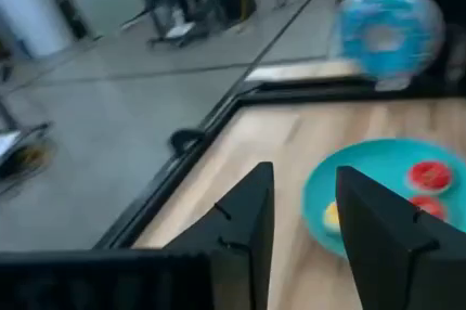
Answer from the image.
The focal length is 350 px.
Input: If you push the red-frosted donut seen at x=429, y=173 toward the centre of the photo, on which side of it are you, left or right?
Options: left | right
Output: right
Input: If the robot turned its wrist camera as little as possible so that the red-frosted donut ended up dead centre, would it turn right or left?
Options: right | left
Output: right
